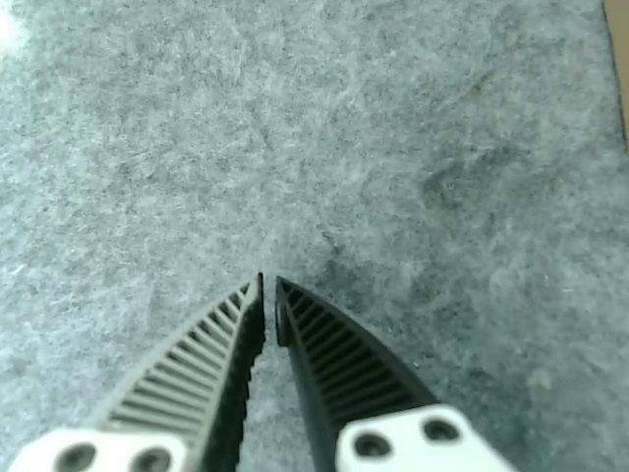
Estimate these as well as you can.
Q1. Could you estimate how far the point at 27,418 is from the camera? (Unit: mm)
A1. 139 millimetres

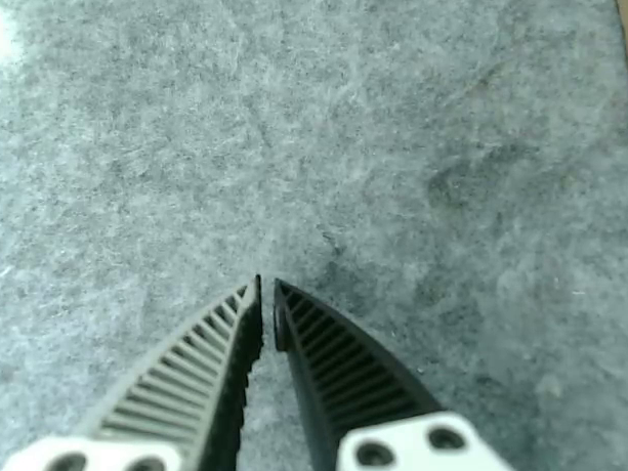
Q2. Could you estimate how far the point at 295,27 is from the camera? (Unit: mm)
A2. 163 millimetres

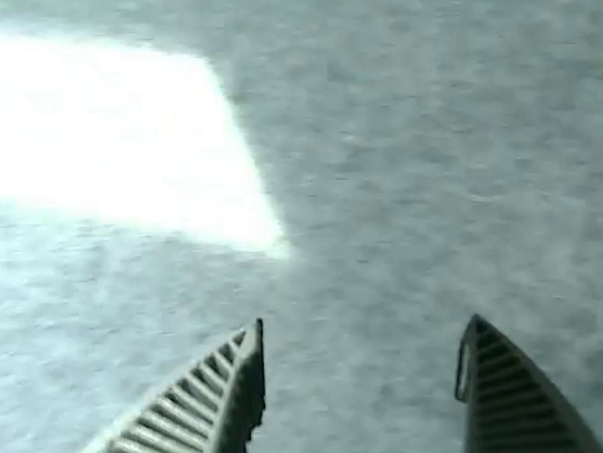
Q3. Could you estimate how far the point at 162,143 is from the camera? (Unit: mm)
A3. 327 millimetres

